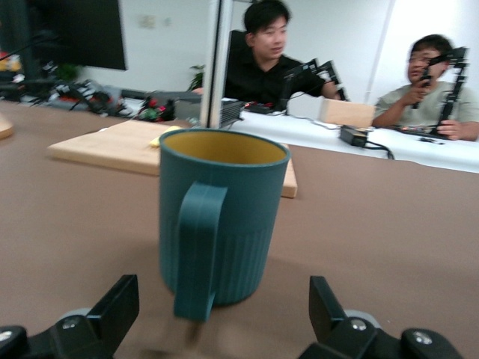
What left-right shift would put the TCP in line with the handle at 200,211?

Left 9 millimeters.

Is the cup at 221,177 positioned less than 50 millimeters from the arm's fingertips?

No.

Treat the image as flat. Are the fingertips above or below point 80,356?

Above.

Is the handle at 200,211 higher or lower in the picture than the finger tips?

Higher.

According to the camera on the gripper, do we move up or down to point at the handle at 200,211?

Up.

